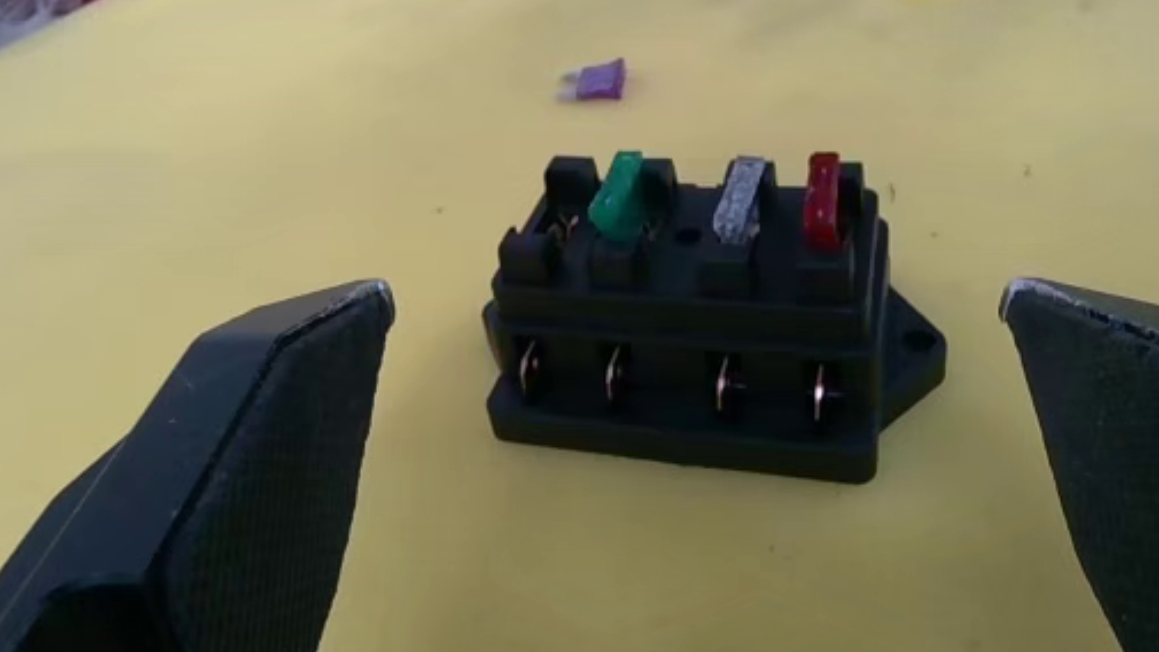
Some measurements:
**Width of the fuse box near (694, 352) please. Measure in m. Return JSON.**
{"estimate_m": 0.050}

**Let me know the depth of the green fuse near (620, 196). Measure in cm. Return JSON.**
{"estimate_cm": 14.9}

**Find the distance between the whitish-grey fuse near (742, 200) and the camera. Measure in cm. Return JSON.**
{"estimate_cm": 14.5}

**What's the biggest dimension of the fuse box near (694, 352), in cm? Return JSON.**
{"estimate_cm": 7.6}

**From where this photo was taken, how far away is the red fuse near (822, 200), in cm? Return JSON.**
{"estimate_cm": 13.9}

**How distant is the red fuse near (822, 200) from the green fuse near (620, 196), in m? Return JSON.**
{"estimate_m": 0.032}

